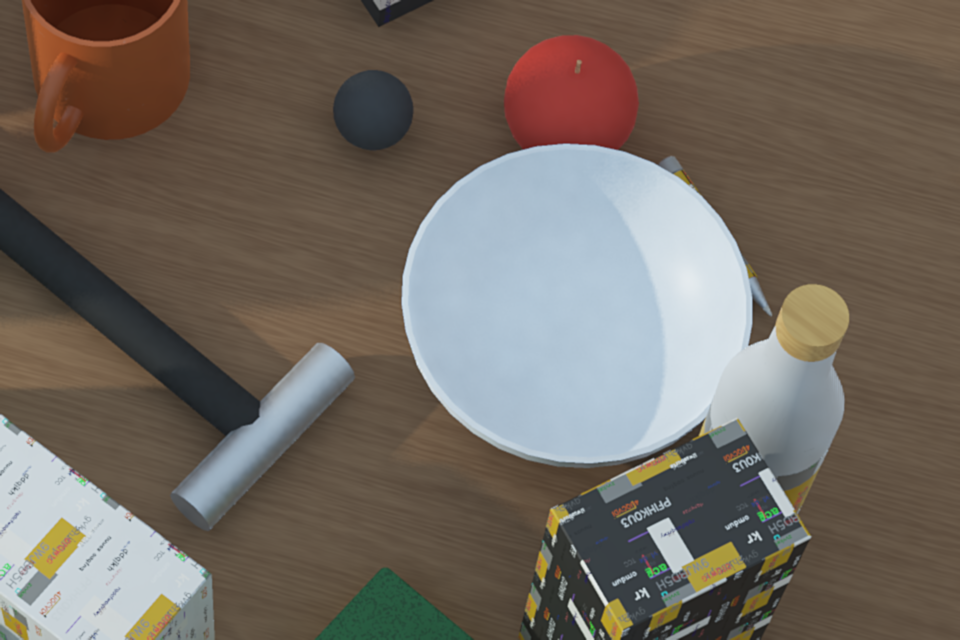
Query: How far away does the hammer seen at 183,369 sit from the point where this was shot?
Result: The hammer seen at 183,369 sits about 1.46 metres away.
Query: By how much does the camera's distance to the mug seen at 105,71 exceed its distance to the box seen at 670,550?
Result: Roughly 0.20 metres.
Query: Tell me how far into the scene the ball seen at 373,110 sits, measured from the camera.
Result: Estimated at 1.52 metres.
Query: Find the depth of the point at 454,438.
Result: 1.48 metres.
Query: What depth would a depth sensor at the camera report for the point at 189,196?
Result: About 1.53 metres from the camera.
Query: In three-dimensional space, how far apart are the ball seen at 373,110 and the hammer seen at 183,369?
Result: They're about 0.17 metres apart.
